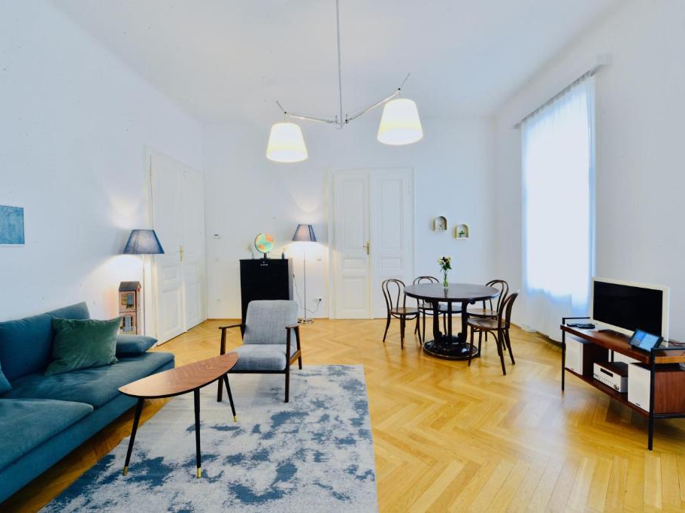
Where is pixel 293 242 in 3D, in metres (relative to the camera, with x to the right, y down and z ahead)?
(-0.87, -0.24, 5.99)

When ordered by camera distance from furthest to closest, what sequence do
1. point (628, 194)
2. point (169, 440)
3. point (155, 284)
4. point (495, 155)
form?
point (495, 155), point (155, 284), point (628, 194), point (169, 440)

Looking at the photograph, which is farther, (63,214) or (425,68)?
(425,68)

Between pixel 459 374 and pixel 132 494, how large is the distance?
9.16 ft

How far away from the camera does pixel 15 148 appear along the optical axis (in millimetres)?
2660

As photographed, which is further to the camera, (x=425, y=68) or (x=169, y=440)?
(x=425, y=68)

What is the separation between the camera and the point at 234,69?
13.3 ft

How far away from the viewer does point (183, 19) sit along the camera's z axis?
313 centimetres

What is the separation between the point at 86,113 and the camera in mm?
3363

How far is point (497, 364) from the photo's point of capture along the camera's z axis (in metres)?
3.62

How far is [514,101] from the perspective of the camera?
500 centimetres

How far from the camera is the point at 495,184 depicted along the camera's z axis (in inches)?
226

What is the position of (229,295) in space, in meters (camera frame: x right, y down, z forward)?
(-2.01, 0.70, 6.00)

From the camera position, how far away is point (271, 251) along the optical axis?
5.98 m

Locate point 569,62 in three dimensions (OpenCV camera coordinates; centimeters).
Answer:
(256, -219, 377)

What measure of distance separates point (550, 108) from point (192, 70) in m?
4.37

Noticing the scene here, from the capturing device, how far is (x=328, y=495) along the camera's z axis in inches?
69.1

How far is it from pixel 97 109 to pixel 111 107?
0.81 ft

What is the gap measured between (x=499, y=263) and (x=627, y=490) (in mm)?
4262

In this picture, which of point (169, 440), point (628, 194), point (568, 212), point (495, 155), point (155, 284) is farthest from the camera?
point (495, 155)

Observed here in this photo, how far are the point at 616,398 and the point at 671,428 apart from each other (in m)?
0.39

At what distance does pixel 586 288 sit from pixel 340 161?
4.04 m

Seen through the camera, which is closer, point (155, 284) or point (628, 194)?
point (628, 194)
